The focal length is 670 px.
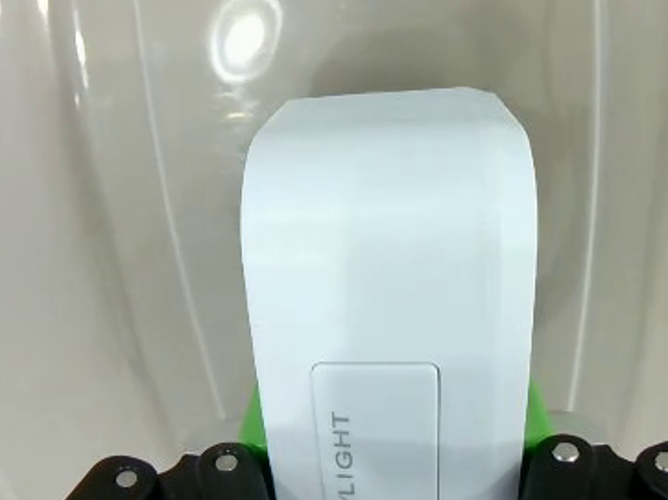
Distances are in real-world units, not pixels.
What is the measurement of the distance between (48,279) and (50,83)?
2.48 inches

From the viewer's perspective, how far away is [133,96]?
17.4 centimetres

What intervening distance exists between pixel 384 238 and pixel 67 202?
0.408 feet

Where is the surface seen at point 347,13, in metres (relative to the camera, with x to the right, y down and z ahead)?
(0.003, -0.057, 0.156)

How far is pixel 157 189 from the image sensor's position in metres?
0.19

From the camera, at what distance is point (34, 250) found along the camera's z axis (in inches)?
7.67

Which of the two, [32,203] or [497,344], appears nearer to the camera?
[497,344]

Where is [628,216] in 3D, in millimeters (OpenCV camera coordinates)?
(81, -8, 174)

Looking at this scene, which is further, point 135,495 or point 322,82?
point 322,82

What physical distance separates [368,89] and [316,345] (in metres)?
0.08

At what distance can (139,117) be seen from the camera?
0.581ft

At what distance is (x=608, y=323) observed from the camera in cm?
19.1

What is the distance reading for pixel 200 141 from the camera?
0.18 m

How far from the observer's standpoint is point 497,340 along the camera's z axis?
3.88 inches

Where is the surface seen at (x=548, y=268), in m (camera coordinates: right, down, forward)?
(0.060, 0.006, 0.184)

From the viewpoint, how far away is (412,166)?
0.10 m

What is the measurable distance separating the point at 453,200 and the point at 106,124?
119 mm

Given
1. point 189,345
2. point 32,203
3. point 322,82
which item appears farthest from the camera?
point 189,345

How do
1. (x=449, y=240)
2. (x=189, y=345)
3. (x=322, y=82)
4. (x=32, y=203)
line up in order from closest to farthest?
(x=449, y=240), (x=322, y=82), (x=32, y=203), (x=189, y=345)

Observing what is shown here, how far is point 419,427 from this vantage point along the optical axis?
0.10m

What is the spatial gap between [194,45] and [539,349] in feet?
0.43

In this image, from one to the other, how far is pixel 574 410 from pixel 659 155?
9.0cm

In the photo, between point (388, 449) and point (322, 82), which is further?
point (322, 82)
